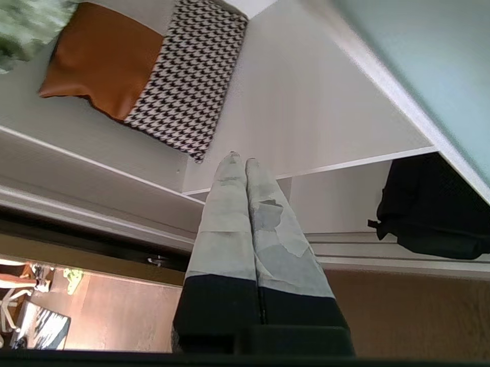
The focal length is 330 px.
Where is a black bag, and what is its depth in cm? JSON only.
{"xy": [445, 225], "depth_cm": 70.9}
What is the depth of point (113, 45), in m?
0.646
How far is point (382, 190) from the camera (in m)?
0.934
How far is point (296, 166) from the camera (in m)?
0.613
